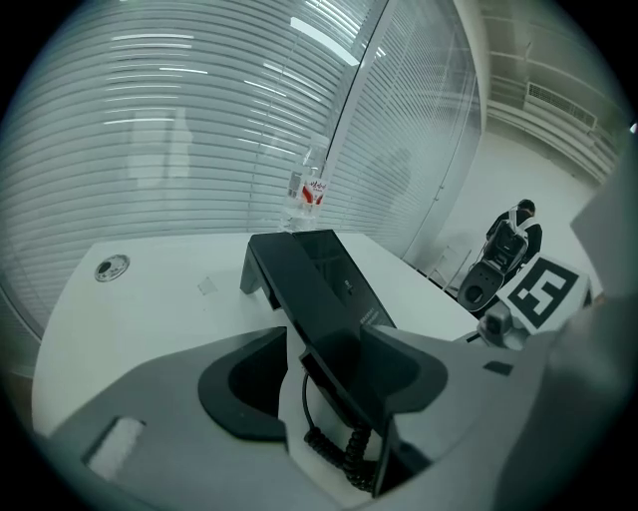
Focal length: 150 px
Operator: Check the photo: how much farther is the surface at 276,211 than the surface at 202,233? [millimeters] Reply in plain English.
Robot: Compared with the surface at 202,233, the surface at 276,211 is farther from the lens by 90 millimetres.
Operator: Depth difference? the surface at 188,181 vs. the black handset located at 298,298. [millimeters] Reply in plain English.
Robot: The surface at 188,181 sits deeper in the scene than the black handset located at 298,298, by 122 millimetres.
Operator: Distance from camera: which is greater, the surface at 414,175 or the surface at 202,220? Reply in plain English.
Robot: Depth comparison of the surface at 414,175 and the surface at 202,220: the farther is the surface at 414,175.
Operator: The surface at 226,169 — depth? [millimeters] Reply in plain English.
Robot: Looking through the camera, the surface at 226,169 is about 266 millimetres away.
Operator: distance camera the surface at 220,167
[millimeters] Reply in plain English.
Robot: From the lens, the surface at 220,167 is about 256 millimetres away.
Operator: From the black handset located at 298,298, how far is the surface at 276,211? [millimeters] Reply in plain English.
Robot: Measured point to point, the black handset located at 298,298 and the surface at 276,211 are 341 millimetres apart.
